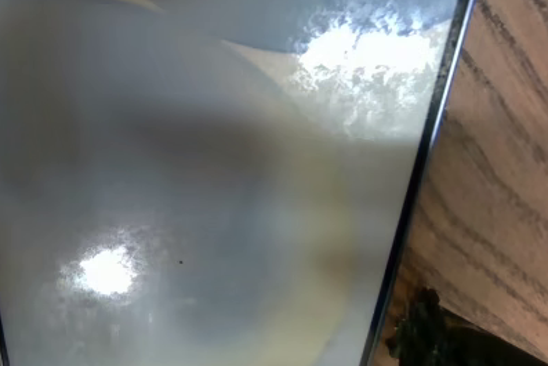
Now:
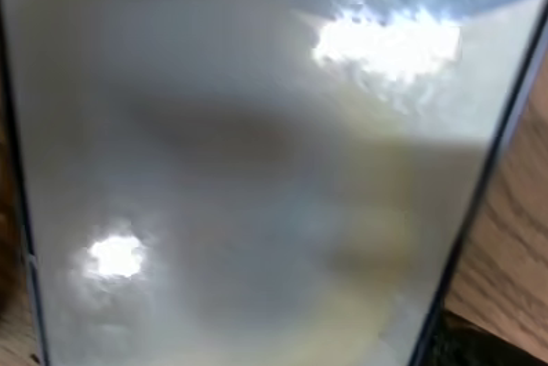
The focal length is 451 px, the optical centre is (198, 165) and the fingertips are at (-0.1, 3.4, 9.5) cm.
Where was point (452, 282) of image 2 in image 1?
[394, 287]
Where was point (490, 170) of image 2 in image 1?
[422, 170]
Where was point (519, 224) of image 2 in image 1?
[456, 233]
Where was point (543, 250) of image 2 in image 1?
[481, 258]
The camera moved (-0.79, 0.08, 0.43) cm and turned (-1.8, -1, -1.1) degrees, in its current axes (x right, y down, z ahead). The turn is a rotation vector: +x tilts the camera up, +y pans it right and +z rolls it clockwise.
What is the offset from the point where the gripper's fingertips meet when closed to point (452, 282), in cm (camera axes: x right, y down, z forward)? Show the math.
Same point in image 1: (394, 287)
Lens distortion: small
With the camera's turn undone = (394, 287) rotated by (1.8, 1, 1.1) degrees = (400, 277)
Shift in x = 400 - 452 = -52 px
Pixels from centre = 400 - 198 = 202 px
Depth = (focal length × move right - pixels from centre × move ahead) / shift = (451 × (-0.79) - 202 × 0.43) / (-52) = (-356.29 - 86.86) / (-52) = -443.15 / (-52) = 8.5 cm
Right of the camera = (x - centre x) × depth / focal length = (452 - 198) × 8.5 / 451 = 4.8 cm
Down from the camera = (y - centre y) × depth / focal length = (282 - 165) × 8.5 / 451 = 2.2 cm
Offset = (right, down, depth) - fingertips = (4.8, 2.2, 8.5) - (-0.1, 3.4, 9.5) = (4.9, -1.2, -1.0) cm
Between the fingers? maybe
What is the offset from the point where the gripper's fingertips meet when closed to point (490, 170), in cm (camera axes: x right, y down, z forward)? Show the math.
Same point in image 1: (422, 170)
Lens distortion: small
With the camera's turn undone = (422, 170) rotated by (1.8, 1, 1.1) degrees = (432, 160)
Shift in x = 432 - 490 = -58 px
Pixels from centre = 432 - 198 = 234 px
Depth = (focal length × move right - pixels from centre × move ahead) / shift = (451 × (-0.79) - 234 × 0.43) / (-58) = (-356.29 - 100.62) / (-58) = -456.91 / (-58) = 7.9 cm
Right of the camera = (x - centre x) × depth / focal length = (490 - 198) × 7.9 / 451 = 5.1 cm
Down from the camera = (y - centre y) × depth / focal length = (170 - 165) × 7.9 / 451 = 0.1 cm
Offset = (right, down, depth) - fingertips = (5.1, 0.1, 7.9) - (-0.1, 3.4, 9.5) = (5.2, -3.3, -1.6) cm
Between the fingers? no
